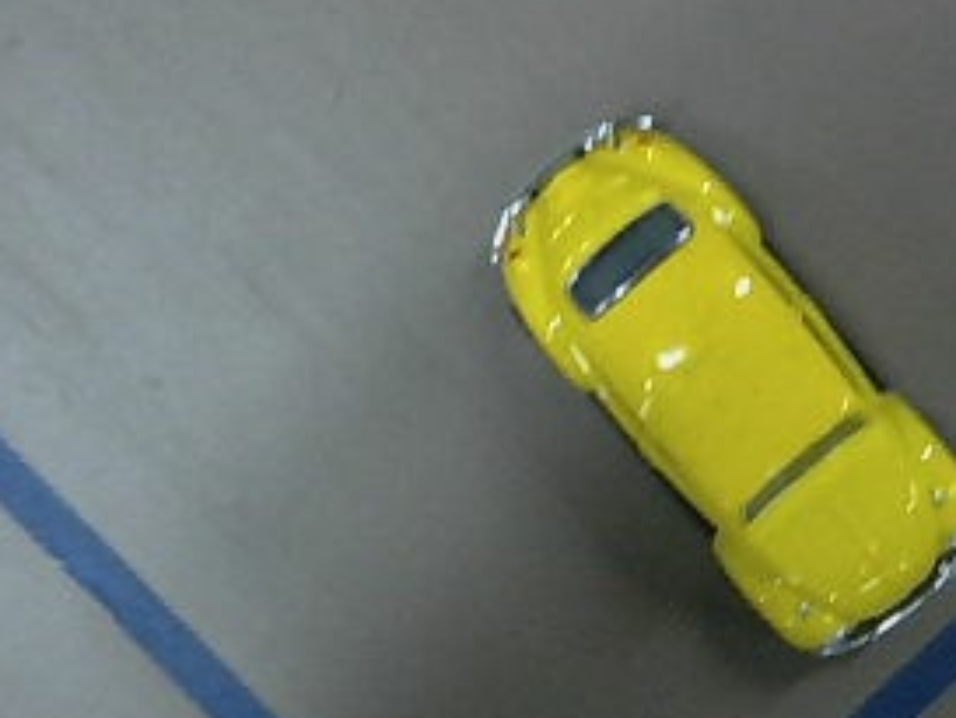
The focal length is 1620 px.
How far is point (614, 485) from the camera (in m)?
0.337
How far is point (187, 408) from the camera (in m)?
0.333
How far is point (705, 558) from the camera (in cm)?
33.8
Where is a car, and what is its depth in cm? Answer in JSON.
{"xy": [740, 394], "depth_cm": 29.9}
